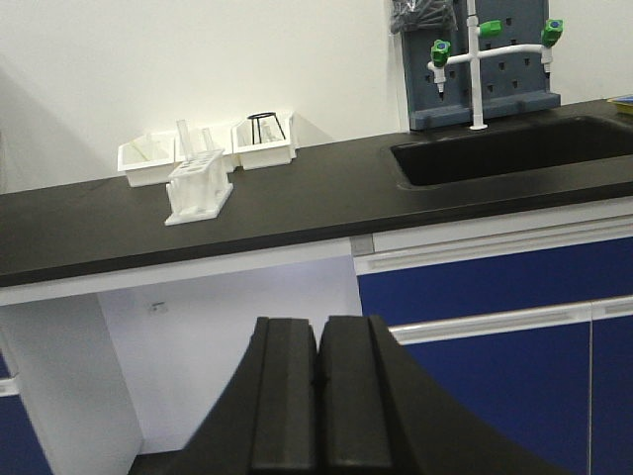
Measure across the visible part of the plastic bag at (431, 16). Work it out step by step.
True size ≈ 16.5 cm
Edge pixels: (392, 16), (454, 16)
Apparent size = 454 - 392 = 62 px
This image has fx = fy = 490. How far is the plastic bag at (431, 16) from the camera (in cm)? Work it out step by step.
Depth = focal length · true size / apparent size = 490 · 16.5 / 62 = 130.4 cm
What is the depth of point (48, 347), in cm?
105.4
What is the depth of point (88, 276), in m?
0.840
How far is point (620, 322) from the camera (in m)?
0.854
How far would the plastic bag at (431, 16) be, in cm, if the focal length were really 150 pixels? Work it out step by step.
Depth = focal length · true size / apparent size = 150 · 16.5 / 62 = 39.9 cm
